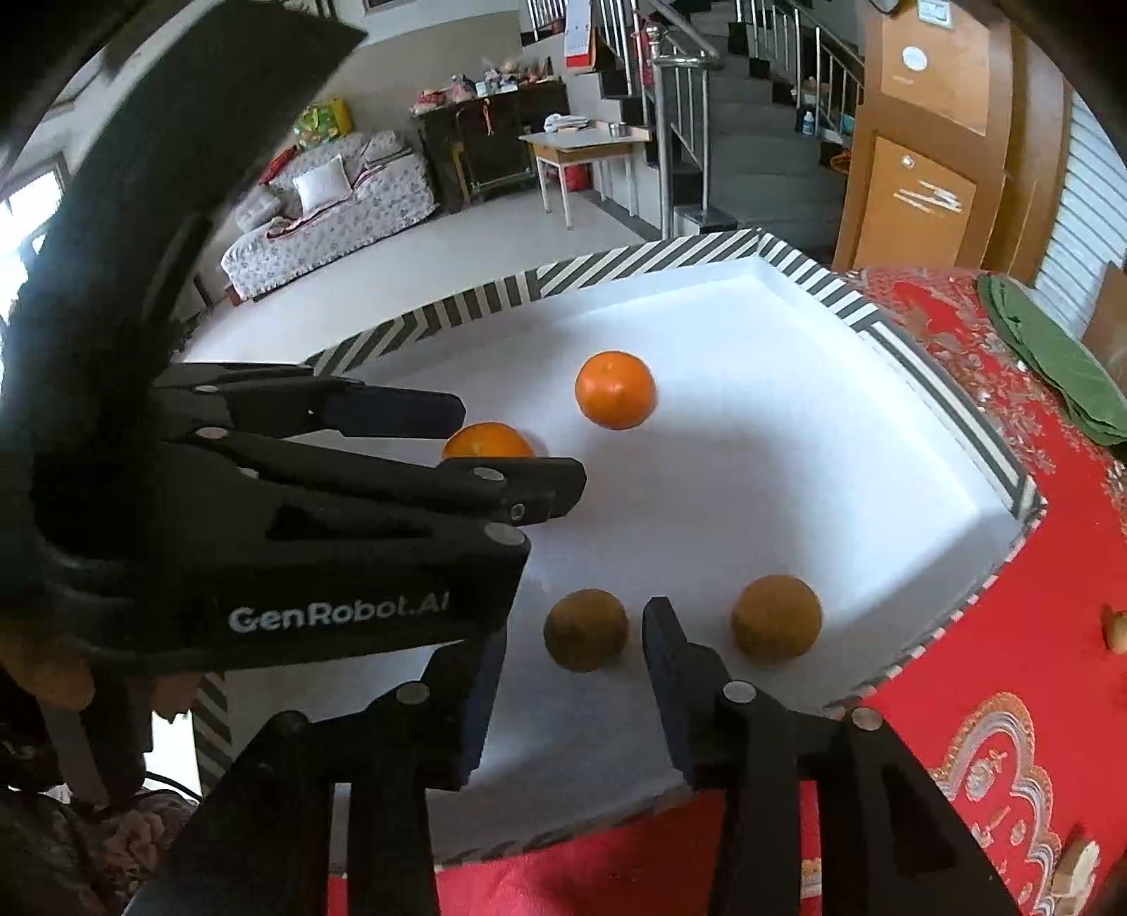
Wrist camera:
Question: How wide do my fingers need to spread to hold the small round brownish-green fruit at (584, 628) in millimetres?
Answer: Something like 25 mm.

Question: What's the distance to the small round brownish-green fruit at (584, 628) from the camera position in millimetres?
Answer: Its depth is about 116 mm.

